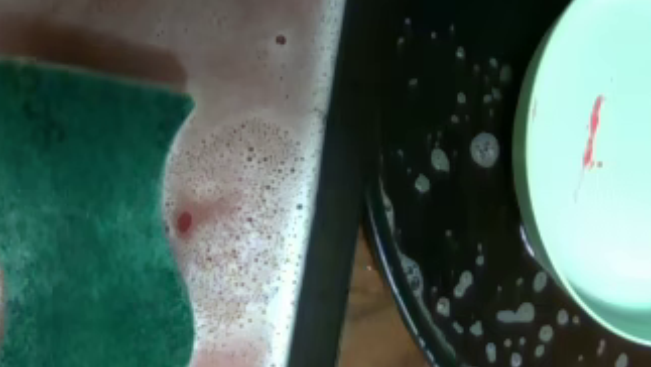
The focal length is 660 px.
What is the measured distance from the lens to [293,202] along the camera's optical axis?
25.9cm

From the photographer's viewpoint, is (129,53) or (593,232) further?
(593,232)

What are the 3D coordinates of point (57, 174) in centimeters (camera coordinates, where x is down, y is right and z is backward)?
(-0.3, -8.7, -20.5)

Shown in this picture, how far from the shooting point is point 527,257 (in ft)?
1.01

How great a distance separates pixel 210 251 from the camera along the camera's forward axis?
245 mm

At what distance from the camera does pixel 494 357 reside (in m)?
0.30

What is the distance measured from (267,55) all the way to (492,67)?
106 millimetres

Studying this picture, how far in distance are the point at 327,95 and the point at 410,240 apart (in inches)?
2.80

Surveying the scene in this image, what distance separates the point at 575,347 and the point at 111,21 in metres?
0.25

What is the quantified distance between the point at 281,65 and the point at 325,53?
0.065 feet

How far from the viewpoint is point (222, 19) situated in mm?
248

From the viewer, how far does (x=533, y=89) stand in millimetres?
297

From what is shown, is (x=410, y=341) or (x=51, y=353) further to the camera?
(x=410, y=341)

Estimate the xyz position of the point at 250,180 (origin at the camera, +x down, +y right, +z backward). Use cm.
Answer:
(-0.1, -2.9, -25.2)

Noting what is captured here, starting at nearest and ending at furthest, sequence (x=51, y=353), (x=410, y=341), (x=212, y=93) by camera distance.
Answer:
(x=51, y=353) < (x=212, y=93) < (x=410, y=341)

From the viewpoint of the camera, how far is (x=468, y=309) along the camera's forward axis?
0.966ft

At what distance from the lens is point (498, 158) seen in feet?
0.99

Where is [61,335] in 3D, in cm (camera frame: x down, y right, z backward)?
(5.0, -8.7, -20.6)

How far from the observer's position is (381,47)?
27.3 centimetres

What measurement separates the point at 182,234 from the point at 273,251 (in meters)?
0.04

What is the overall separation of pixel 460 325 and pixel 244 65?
0.481 feet

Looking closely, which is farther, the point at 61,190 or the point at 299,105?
the point at 299,105

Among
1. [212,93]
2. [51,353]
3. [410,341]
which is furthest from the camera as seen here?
[410,341]
